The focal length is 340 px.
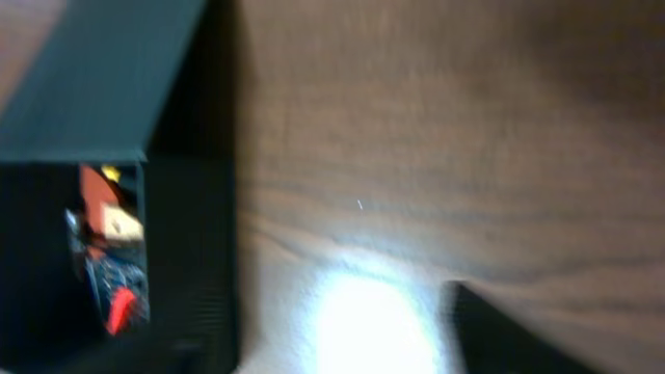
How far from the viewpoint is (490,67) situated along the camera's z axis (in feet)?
0.638

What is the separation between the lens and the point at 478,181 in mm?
202

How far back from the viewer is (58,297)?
1.069 ft

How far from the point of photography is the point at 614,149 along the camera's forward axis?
0.572 feet

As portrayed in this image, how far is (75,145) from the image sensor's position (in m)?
0.239

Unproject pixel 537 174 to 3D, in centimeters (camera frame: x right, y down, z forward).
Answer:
(11.8, -0.7, 18.9)

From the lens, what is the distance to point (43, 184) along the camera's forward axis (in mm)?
309

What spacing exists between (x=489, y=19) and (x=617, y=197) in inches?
4.70

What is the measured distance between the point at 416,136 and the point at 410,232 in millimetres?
62

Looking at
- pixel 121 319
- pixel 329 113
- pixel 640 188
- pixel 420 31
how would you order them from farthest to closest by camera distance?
pixel 121 319, pixel 329 113, pixel 420 31, pixel 640 188

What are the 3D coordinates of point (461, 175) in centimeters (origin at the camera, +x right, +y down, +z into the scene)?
(8.1, -0.6, 20.5)

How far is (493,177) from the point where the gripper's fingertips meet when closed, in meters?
0.147

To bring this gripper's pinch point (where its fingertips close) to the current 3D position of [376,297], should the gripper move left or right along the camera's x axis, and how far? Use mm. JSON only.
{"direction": "right", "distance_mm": 33}

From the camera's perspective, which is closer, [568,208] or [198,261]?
[568,208]

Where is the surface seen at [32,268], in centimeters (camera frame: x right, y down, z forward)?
(-27.3, 7.6, 30.7)

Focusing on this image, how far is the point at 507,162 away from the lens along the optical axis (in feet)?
0.639

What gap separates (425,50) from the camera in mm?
208

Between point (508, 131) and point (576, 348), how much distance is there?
0.420 ft

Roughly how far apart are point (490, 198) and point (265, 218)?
0.161 metres

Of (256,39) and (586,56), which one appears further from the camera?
(256,39)

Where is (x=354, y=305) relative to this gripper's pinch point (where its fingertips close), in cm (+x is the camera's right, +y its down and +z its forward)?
(1.8, 5.1, 14.4)

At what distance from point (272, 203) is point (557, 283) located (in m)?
0.191

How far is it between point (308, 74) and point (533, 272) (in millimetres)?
192

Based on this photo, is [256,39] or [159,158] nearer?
[159,158]

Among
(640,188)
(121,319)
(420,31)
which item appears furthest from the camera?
(121,319)

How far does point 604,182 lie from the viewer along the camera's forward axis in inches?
6.97

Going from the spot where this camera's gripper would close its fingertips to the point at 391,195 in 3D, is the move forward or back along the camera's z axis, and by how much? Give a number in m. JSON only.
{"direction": "forward", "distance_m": 0.128}
